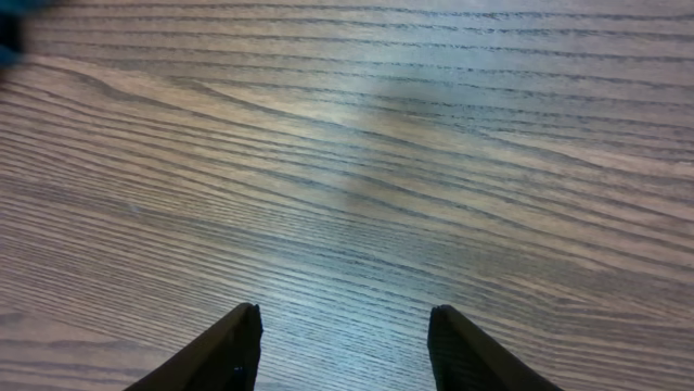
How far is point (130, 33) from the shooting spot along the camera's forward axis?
179 mm

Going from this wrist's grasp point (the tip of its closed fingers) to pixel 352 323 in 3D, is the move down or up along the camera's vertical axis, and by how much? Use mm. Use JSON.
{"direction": "down", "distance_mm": 36}

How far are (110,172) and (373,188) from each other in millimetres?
148

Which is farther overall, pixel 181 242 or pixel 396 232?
pixel 181 242

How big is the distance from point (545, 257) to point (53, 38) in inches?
10.92

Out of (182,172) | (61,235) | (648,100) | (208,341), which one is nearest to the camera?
(208,341)

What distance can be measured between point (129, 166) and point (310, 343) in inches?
5.57

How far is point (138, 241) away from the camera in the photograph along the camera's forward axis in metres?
0.20

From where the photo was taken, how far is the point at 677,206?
0.510 ft

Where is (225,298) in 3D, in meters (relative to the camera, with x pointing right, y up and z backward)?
(-0.068, -0.060, -0.201)

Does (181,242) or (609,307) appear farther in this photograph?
(181,242)

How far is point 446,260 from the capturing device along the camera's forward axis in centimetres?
17.7

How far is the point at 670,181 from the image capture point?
0.505 feet

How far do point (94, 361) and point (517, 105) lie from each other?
0.29 metres

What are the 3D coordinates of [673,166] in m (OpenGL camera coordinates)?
(0.144, 0.012, -0.152)

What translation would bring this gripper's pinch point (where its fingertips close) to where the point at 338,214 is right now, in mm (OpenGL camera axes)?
(-2, 24, -86)

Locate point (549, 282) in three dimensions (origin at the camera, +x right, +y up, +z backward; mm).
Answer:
(101, -44, -171)

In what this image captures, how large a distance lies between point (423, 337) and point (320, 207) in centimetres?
8.8

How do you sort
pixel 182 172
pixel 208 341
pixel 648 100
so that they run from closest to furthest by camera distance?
pixel 208 341
pixel 648 100
pixel 182 172

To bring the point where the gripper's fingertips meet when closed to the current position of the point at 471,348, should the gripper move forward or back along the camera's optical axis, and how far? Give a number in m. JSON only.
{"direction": "back", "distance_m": 0.028}

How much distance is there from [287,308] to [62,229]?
0.476ft

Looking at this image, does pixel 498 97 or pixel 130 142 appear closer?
pixel 498 97

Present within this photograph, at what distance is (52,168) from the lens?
202 mm

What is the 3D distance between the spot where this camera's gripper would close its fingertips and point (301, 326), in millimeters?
112

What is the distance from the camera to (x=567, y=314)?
17.3cm

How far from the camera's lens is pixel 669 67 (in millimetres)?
146

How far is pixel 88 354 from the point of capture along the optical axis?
0.740 ft
